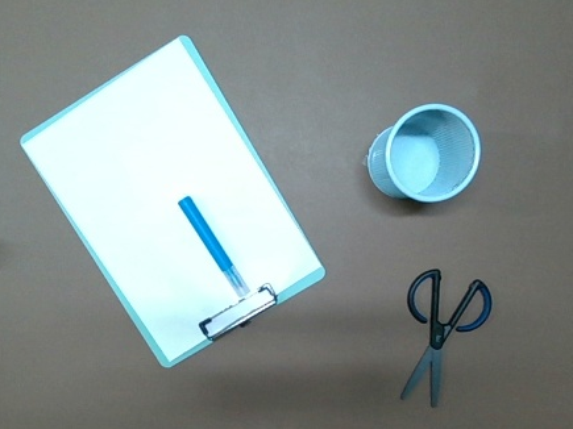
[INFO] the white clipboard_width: 221 mm
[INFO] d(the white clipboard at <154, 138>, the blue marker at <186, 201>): 80 mm
